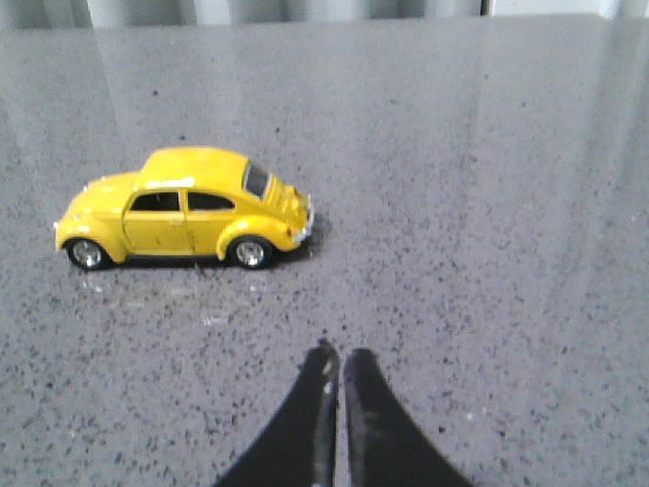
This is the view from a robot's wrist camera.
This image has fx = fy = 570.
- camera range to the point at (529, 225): 0.27m
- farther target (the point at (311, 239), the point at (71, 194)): The point at (71, 194)
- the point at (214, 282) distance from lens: 0.24m
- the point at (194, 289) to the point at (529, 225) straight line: 0.16m
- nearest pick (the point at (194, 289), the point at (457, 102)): The point at (194, 289)
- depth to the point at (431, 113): 0.39m
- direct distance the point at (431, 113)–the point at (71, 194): 0.23m
